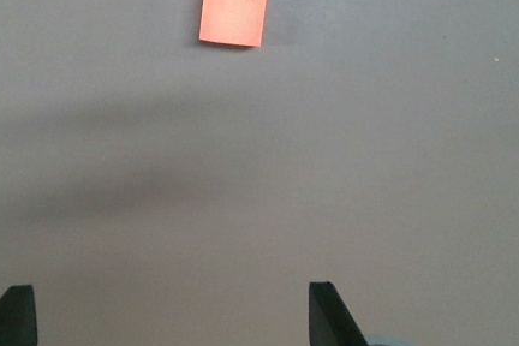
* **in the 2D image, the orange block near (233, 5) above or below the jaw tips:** above
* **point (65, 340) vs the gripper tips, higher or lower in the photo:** lower
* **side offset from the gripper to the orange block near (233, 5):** right: 0.04 m
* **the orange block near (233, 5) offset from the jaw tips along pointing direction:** 0.32 m
